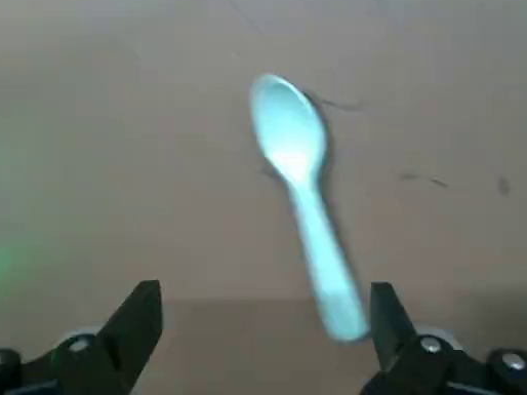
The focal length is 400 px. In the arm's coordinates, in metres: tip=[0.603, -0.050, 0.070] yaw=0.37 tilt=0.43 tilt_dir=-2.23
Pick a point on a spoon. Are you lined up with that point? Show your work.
Spoon: pixel (306, 195)
Where the gripper would land: (320, 212)
Error right in the image ≈ -0.008 m
Error up in the image ≈ 0.009 m
Image right, in the arm's axes = (cos(yaw), sin(yaw)) = (cos(0.37), sin(0.37)) = (0.932, 0.362)
Image up, in the arm's axes = (-sin(yaw), cos(yaw)) = (-0.362, 0.932)
Move = error right × image right + error up × image up = -0.008 × (0.932, 0.362) + 0.009 × (-0.362, 0.932) = (-0.011, 0.005) m
Target = tip + move = (0.603, -0.050) + (-0.011, 0.005) = (0.592, -0.045) m
Length of the move = √((-0.011)² + 0.005²) = 0.012 m
Lined up (within 0.02 m)? 0.012 < 0.02, so yes
